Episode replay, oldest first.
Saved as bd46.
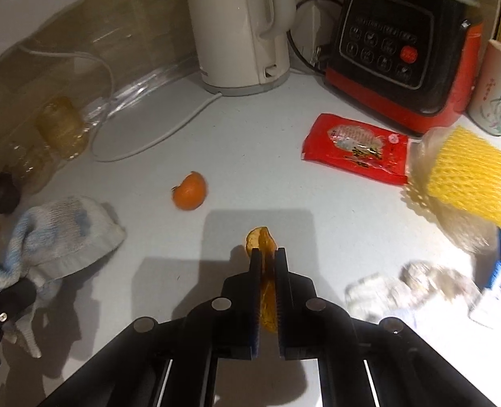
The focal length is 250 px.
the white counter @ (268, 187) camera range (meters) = 0.242
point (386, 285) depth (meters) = 0.168
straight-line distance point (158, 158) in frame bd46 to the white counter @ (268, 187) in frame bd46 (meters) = 0.145
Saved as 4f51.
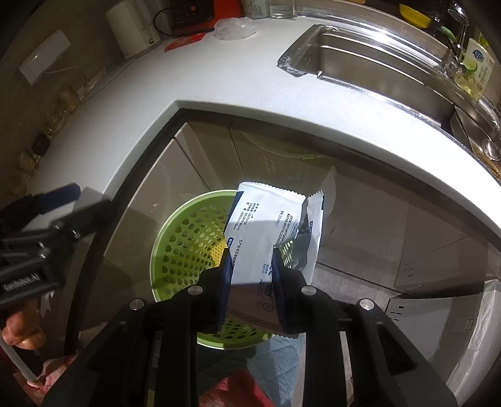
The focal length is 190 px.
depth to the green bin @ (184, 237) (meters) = 0.380
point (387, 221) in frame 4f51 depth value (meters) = 0.285
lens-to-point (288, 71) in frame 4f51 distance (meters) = 0.221
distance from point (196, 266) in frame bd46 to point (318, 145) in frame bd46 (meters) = 0.173
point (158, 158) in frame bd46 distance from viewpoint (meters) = 0.291
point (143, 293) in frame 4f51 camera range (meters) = 0.330
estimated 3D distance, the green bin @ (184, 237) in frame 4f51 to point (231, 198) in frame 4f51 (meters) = 0.135
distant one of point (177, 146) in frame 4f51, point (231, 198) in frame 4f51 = point (231, 198) in frame 4f51
